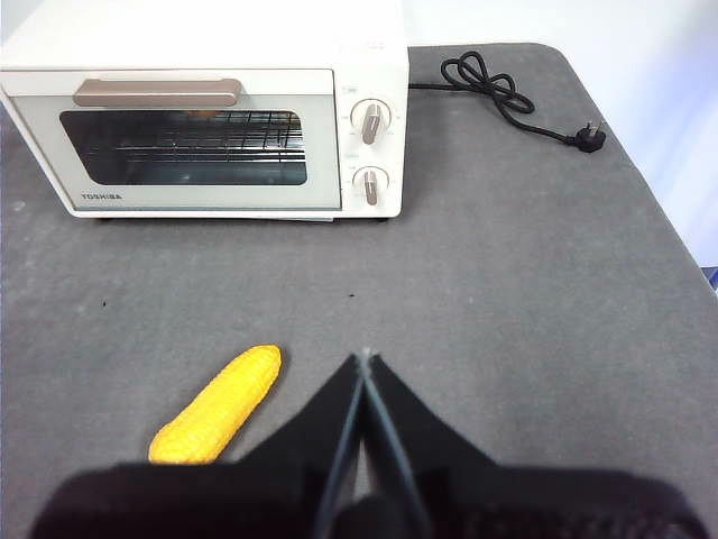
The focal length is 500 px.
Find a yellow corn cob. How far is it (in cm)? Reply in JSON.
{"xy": [219, 408], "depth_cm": 39.5}
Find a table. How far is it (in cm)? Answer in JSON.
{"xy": [505, 282], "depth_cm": 53.1}
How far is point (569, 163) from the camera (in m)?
0.662
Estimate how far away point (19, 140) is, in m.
0.686
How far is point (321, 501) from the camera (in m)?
0.072
